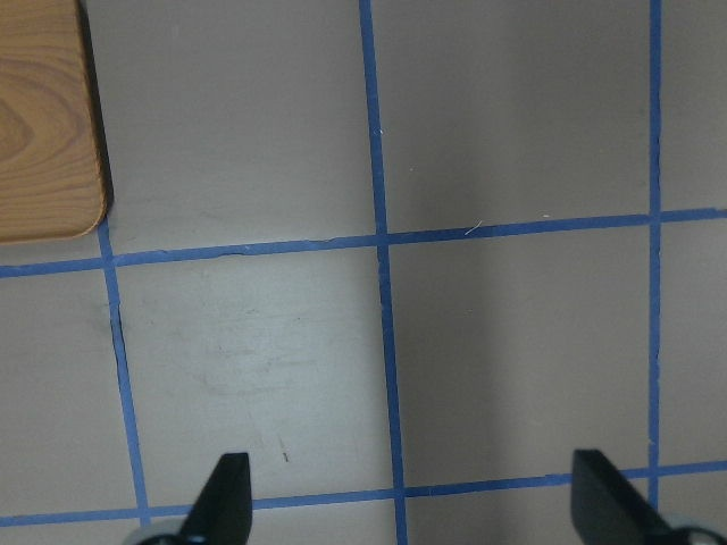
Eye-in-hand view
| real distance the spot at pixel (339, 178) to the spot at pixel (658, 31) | 0.296 m |
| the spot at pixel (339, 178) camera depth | 0.453 m |
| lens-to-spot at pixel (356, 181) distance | 0.454 m |
